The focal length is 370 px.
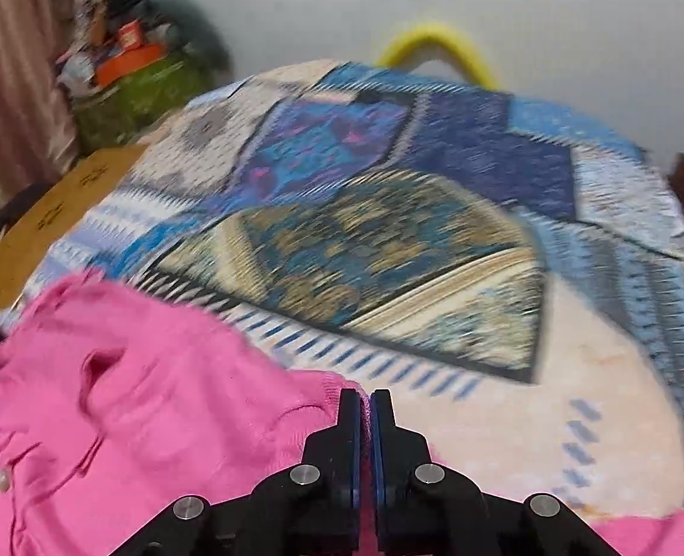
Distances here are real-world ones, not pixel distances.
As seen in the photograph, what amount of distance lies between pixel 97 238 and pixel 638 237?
2.101 ft

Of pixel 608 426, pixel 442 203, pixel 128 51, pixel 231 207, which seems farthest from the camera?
pixel 128 51

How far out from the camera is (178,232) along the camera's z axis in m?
0.272

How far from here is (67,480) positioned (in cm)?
12.1

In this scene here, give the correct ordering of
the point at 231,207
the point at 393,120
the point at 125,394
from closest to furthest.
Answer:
the point at 125,394 < the point at 231,207 < the point at 393,120

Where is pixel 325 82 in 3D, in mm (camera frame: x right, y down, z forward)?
(-29, -317, 541)

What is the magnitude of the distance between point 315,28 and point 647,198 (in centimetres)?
126.1

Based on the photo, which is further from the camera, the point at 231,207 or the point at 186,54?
the point at 186,54

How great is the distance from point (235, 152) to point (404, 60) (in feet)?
3.095

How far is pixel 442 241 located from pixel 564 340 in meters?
0.089

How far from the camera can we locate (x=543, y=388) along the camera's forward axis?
0.142 meters

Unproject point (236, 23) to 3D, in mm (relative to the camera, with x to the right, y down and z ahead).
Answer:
(-441, -1056, 1213)

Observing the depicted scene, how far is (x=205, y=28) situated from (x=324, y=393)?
5.163ft

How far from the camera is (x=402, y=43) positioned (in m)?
1.069

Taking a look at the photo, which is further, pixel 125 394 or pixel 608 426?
pixel 125 394

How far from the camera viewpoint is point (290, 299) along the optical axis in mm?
201

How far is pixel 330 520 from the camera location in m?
0.061

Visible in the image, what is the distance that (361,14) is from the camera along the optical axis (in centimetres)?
104.1

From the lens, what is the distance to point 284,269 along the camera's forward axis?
0.217 metres

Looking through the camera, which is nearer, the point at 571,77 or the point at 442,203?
the point at 442,203

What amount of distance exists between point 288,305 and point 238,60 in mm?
1553

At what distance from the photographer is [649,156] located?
35.1 centimetres

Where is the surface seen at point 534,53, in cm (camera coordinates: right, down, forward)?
(59.2, -73.1, 89.5)
